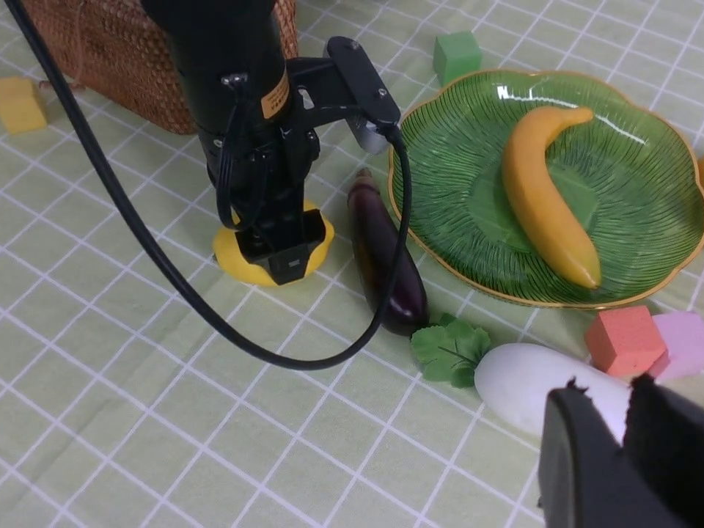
Comparing point column 259, row 444 with point column 20, row 95, the nearer to the camera is point column 259, row 444.
Comparing point column 277, row 421 with point column 75, row 61, the nearer to the camera is point column 277, row 421.
In this image, the depth of point column 91, row 305 is roughly 19.9 inches.
The depth of point column 495, row 309 is 19.9 inches.
The distance from the camera to point column 240, row 382 is 18.5 inches.
The distance from point column 91, row 305 to point column 277, row 421 is 6.8 inches.
Point column 75, row 61 lies at a distance from point column 259, row 444 of about 15.9 inches.
